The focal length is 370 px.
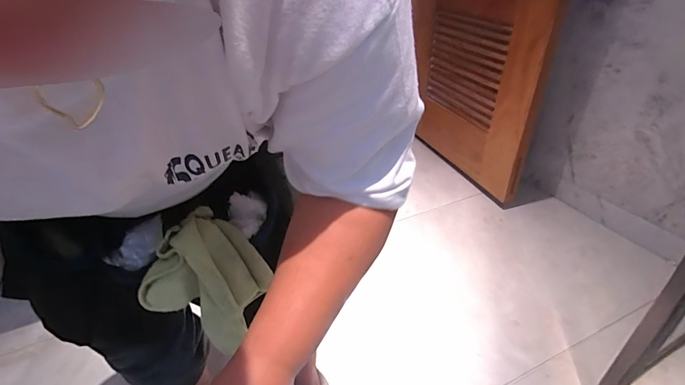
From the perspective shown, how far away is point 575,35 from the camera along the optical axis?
48.02 inches

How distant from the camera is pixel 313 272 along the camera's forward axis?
297 millimetres

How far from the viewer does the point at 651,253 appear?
1086 mm

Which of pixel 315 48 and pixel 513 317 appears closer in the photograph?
pixel 315 48

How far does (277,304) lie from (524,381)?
2.479 feet

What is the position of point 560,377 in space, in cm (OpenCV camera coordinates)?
(47.7, 40.6, 81.8)

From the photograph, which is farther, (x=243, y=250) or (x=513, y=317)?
(x=513, y=317)

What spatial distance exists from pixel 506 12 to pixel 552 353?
970 millimetres

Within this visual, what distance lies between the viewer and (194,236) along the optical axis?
0.416 m

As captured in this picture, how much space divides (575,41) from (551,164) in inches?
16.61

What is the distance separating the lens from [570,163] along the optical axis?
1313 millimetres

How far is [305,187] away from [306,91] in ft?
0.371

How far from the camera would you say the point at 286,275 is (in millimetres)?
304

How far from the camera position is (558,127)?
52.51 inches

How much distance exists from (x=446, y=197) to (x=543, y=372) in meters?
0.681

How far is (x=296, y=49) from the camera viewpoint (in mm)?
190

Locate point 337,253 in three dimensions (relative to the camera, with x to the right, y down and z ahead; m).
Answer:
(-0.004, 0.049, 0.299)

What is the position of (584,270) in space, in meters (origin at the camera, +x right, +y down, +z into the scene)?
(0.686, 0.222, 1.060)

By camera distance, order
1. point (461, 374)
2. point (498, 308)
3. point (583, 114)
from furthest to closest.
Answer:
point (583, 114) > point (498, 308) > point (461, 374)

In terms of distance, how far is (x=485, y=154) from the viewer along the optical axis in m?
1.354

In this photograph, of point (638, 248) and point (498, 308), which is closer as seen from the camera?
point (498, 308)

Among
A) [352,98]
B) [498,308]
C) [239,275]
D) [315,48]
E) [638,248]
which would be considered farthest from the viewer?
[638,248]

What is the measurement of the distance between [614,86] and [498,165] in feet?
1.306
